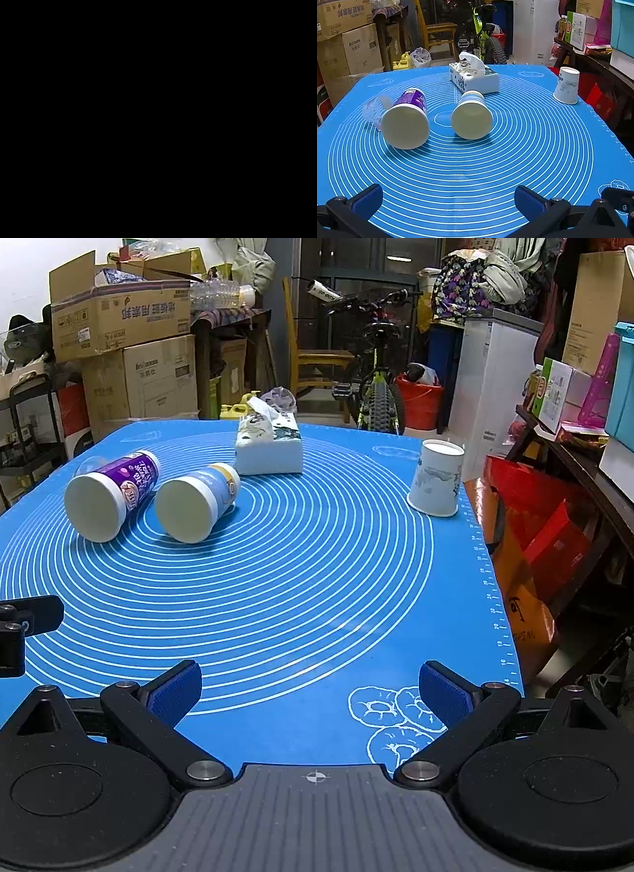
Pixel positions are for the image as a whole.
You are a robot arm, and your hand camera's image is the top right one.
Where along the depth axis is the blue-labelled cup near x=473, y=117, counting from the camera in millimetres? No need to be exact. 321
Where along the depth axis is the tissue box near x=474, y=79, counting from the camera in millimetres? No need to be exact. 445
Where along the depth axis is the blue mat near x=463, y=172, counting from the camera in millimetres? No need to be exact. 288
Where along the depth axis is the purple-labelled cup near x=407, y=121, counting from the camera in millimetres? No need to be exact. 307
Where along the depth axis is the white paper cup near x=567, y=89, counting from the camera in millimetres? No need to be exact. 410
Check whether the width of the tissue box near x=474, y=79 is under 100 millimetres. yes
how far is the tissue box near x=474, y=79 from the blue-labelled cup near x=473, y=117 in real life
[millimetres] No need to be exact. 161
